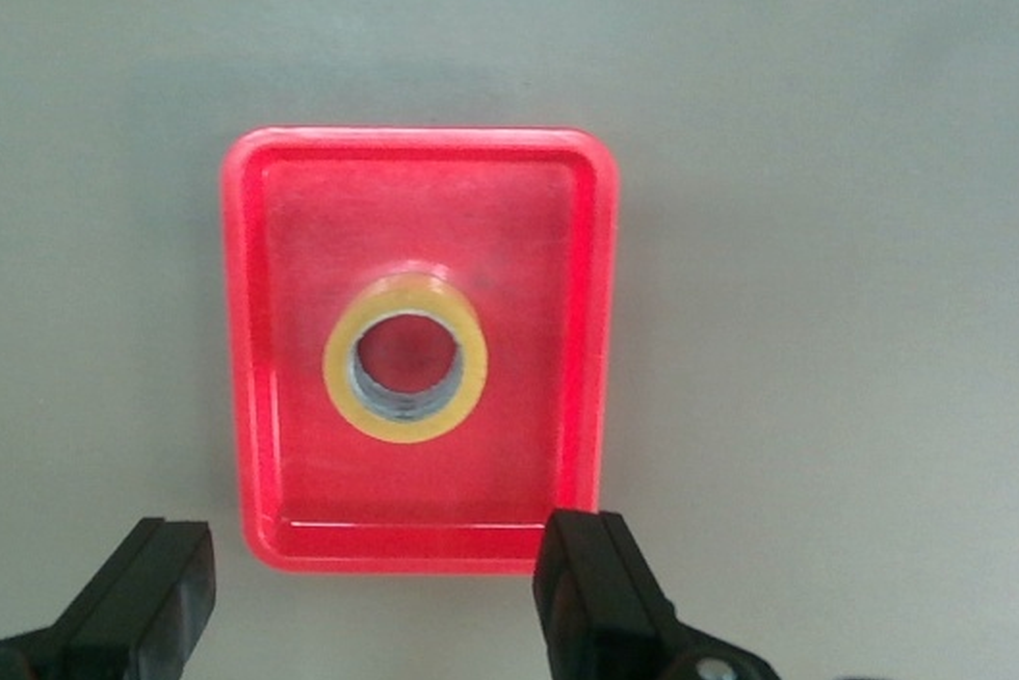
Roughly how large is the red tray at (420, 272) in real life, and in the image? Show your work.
Physical size ≈ 33.1 cm
Edges: (418, 130), (418, 571)
Size in pixels = 571 - 130 = 441 px
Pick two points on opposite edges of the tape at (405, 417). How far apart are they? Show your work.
Physical size ≈ 11.2 cm
Edges: (324, 357), (486, 357)
Size in pixels = 486 - 324 = 162 px
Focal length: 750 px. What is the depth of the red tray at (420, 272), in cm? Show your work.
Depth = focal length * physical size / size in pixels = 750 * 33.1 / 441 = 56.3 cm
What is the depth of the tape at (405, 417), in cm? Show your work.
Depth = focal length * physical size / size in pixels = 750 * 11.2 / 162 = 51.9 cm
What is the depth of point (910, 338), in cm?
55.6
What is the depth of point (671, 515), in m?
0.59
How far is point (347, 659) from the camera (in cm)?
62.7
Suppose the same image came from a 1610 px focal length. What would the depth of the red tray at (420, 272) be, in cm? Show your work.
Depth = focal length * physical size / size in pixels = 1610 * 33.1 / 441 = 120.8 cm
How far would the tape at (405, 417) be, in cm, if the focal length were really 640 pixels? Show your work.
Depth = focal length * physical size / size in pixels = 640 * 11.2 / 162 = 44.2 cm
